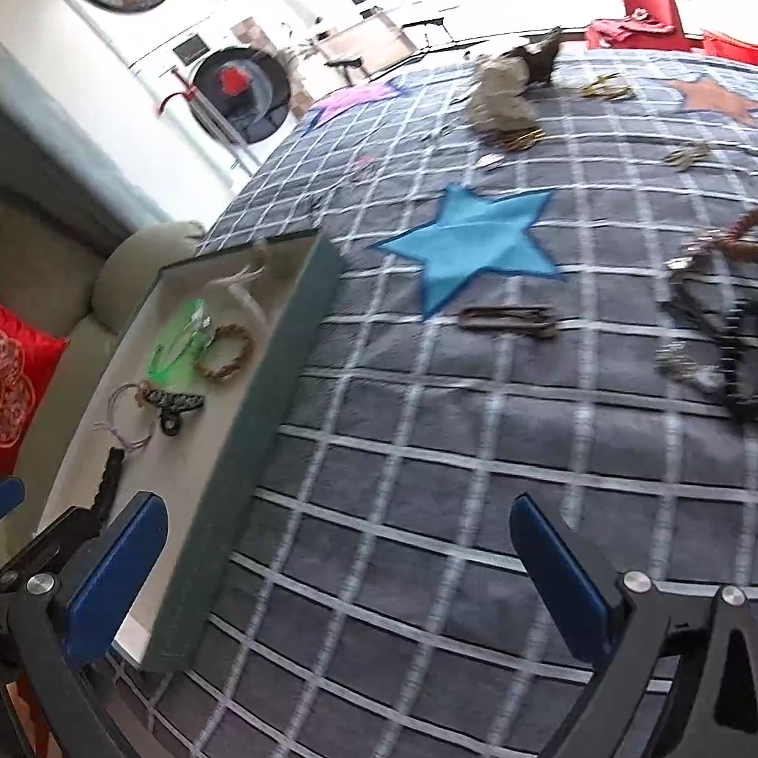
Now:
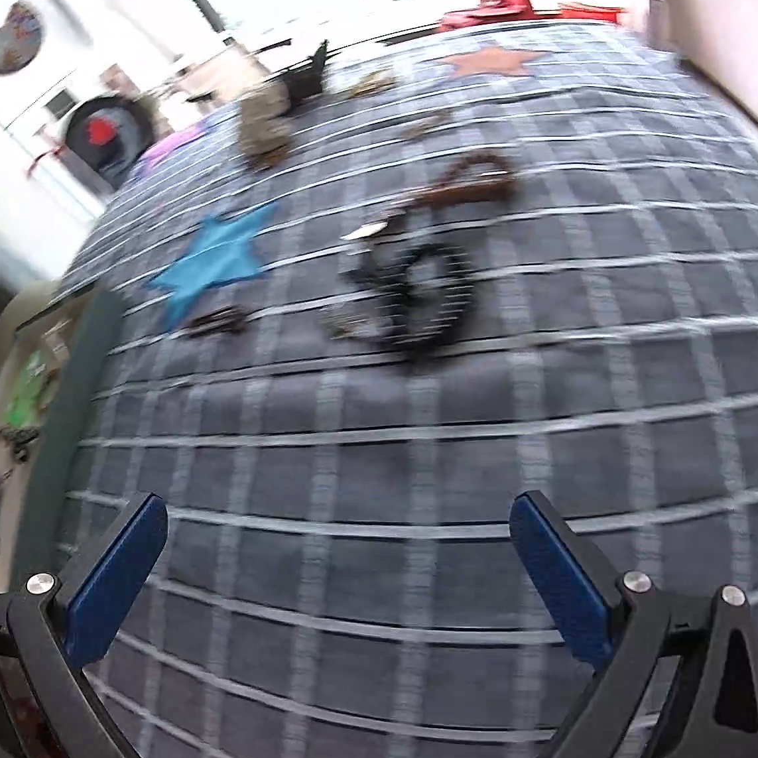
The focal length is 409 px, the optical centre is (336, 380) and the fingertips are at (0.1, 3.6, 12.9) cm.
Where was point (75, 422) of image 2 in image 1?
[281, 401]
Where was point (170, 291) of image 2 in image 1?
[416, 263]
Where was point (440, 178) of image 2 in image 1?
[732, 226]
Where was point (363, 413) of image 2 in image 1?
[706, 468]
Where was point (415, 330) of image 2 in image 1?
[746, 390]
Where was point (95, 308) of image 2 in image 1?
[314, 261]
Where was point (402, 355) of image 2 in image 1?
[727, 411]
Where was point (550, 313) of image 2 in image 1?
out of view
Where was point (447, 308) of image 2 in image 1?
out of view
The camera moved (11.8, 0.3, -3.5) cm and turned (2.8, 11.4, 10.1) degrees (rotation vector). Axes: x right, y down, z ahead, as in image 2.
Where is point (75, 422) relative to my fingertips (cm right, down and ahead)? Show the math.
Same point in image 1: (281, 401)
Lens distortion: too large to triangulate
Estimated depth: about 25.4 cm
Right of the camera: about -19.1 cm
Down from the camera: about 3.1 cm
Offset = (right, down, depth) - fingertips = (-19.1, 3.1, 25.4) - (0.1, 3.6, 12.9) = (-19.2, -0.5, 12.5) cm
Would the fingertips close on that exact spot? no
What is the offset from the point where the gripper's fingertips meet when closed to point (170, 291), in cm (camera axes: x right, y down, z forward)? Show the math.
Same point in image 1: (416, 263)
Lens distortion: too large to triangulate
Estimated depth: about 29.3 cm
Right of the camera: about -12.9 cm
Down from the camera: about -6.9 cm
Offset = (right, down, depth) - fingertips = (-12.9, -6.9, 29.3) - (0.1, 3.6, 12.9) = (-13.0, -10.5, 16.4) cm
Would the fingertips close on that exact spot? no
